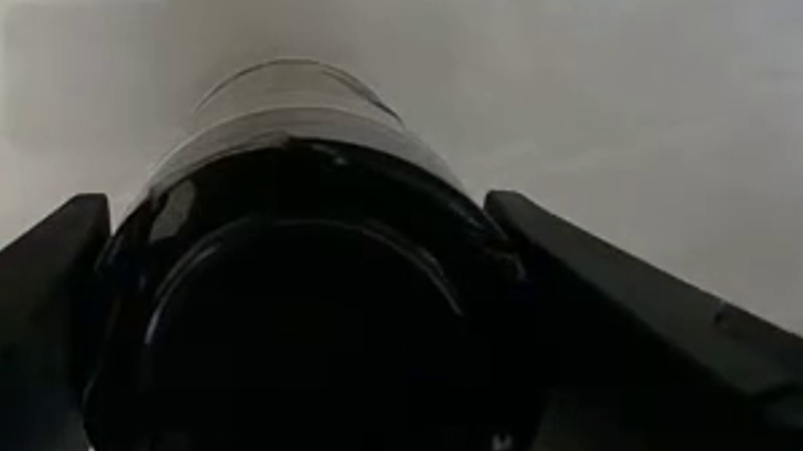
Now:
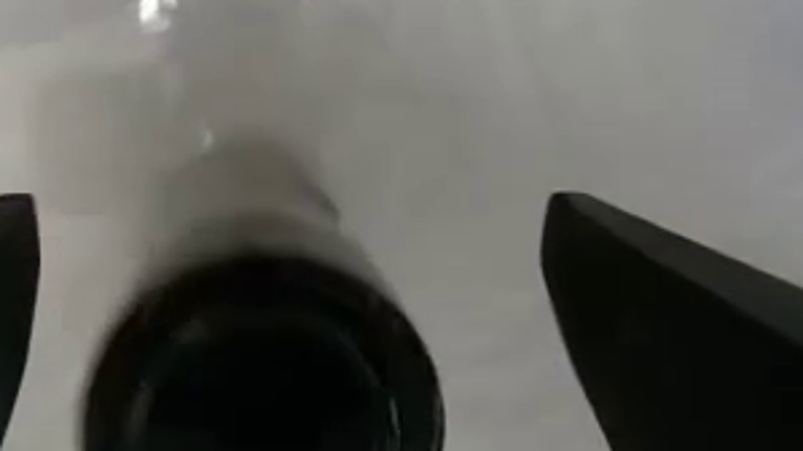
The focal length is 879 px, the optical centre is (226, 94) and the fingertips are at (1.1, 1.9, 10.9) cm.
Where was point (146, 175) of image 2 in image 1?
[128, 97]
